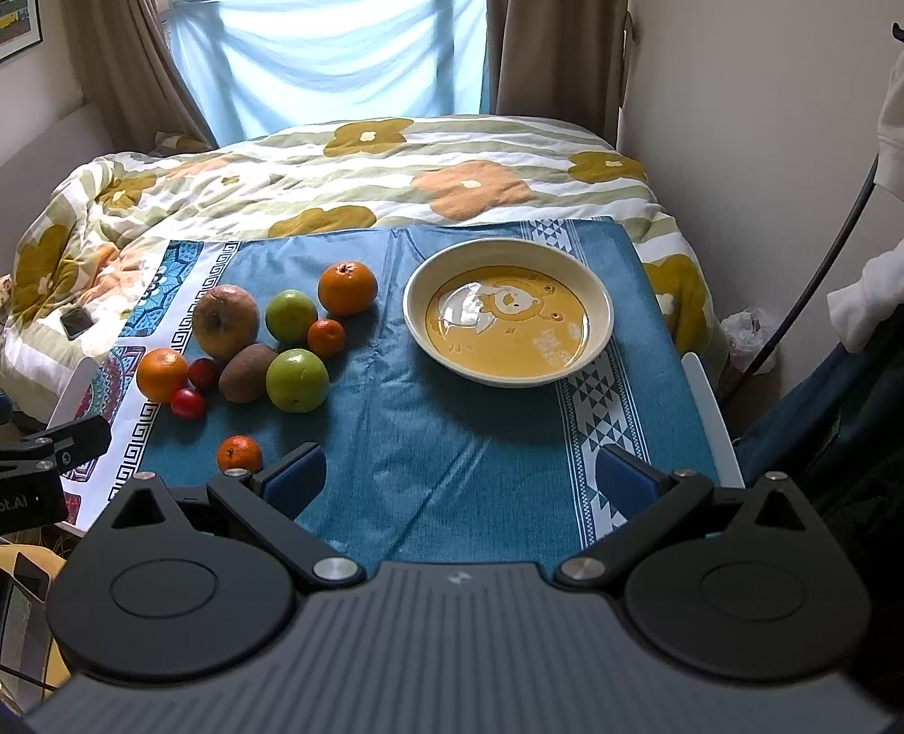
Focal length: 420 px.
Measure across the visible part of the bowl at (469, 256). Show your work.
Real size ≈ 20.0 cm
Opposite edges: (403, 312), (613, 312)
Apparent size = 613 − 403 = 210 px
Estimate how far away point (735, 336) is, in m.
0.779
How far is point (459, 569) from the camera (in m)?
0.058
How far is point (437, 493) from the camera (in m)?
0.303
